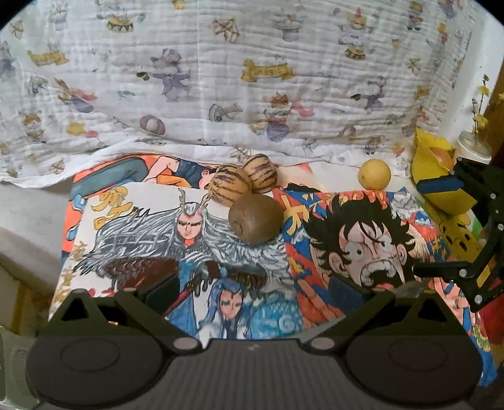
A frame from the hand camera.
(1) whats closer to the camera the yellow round fruit located at 374,173 or the round brown kiwi-like fruit located at 256,219
a: the yellow round fruit
b: the round brown kiwi-like fruit
Solution: b
(2) Depth reading at the patterned cloth located at 252,79?
a: 0.650 metres
b: 0.168 metres
c: 0.414 metres
d: 0.264 metres
Solution: d
(3) How far into the scene is the printed cartoon cloth located at 132,233, counting from the camera?
a: 0.239 metres
b: 0.164 metres
c: 0.112 metres
d: 0.077 metres
Solution: a
(4) Give me the width of the round brown kiwi-like fruit located at 256,219, please.
a: 0.029 metres
b: 0.062 metres
Solution: b
